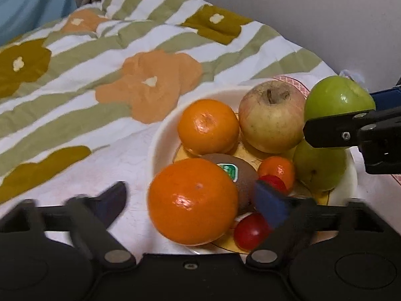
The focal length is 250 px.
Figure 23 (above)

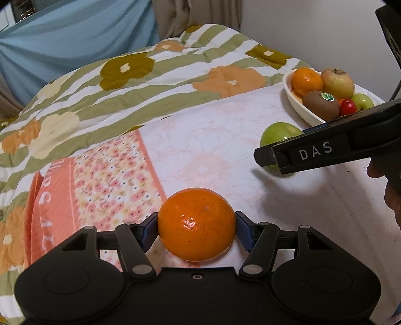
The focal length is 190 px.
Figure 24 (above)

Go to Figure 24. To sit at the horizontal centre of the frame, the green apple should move left.
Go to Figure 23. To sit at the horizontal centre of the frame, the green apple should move left.
